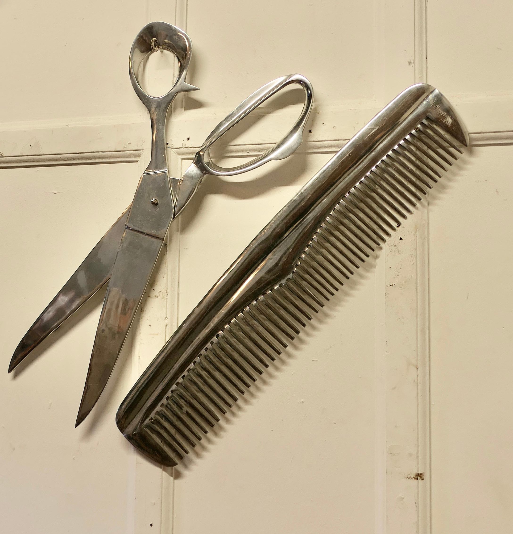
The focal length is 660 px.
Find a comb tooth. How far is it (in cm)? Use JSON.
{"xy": [366, 213], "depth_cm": 109.4}
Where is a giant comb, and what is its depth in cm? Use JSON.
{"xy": [292, 271], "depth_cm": 107.8}
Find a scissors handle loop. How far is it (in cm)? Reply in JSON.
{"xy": [163, 102], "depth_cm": 113.0}
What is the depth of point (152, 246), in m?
1.101
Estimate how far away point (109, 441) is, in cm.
113.4
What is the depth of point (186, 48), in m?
1.132
